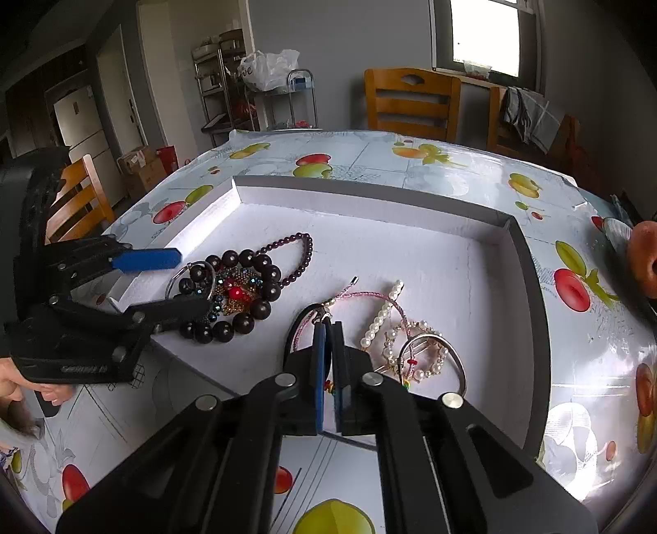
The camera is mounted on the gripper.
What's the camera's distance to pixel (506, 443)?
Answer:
Somewhere near 1.7 inches.
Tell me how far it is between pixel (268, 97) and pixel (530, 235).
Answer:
roughly 57.3 inches
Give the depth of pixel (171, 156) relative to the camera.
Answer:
Looks like 68.6 inches.
